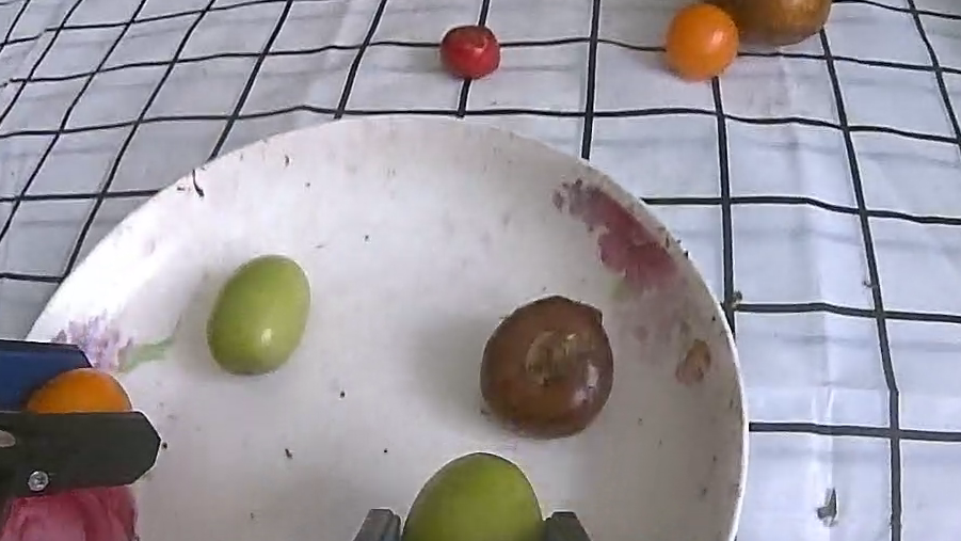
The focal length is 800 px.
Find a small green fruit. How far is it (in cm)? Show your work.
Position in the image: (259, 314)
Opposite edges: (237, 374), (284, 256)
Span in pixels = sqrt((284 - 237)^2 + (374 - 256)^2) = 127 px
True span ≈ 3.6 cm
Depth = focal length * true span / span in pixels = 800 * 3.6 / 127 = 22.7 cm
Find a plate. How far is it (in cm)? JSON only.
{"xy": [426, 227], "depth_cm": 24.2}
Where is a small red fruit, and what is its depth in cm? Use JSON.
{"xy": [467, 49], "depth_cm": 28.2}
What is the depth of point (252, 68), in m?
0.315
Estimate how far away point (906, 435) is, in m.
0.192
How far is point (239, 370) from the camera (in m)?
0.217
